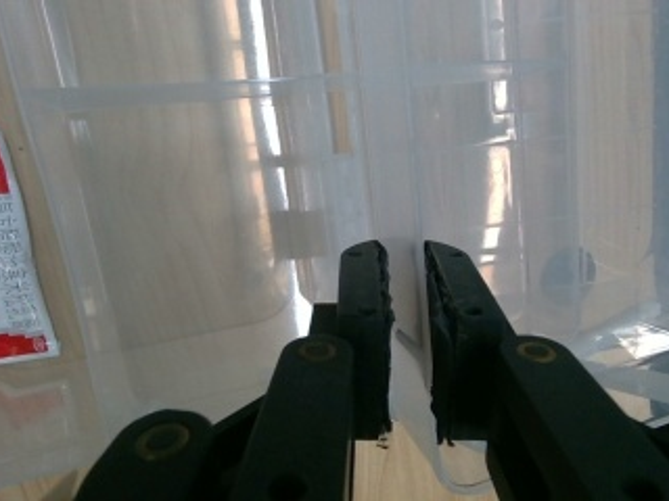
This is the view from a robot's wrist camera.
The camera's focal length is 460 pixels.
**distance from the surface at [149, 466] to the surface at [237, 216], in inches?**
Around 8.7 in.

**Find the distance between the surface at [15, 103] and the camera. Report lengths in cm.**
Around 23.3 cm.

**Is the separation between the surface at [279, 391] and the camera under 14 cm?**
yes

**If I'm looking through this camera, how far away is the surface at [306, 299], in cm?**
The surface at [306, 299] sits about 28.6 cm away.

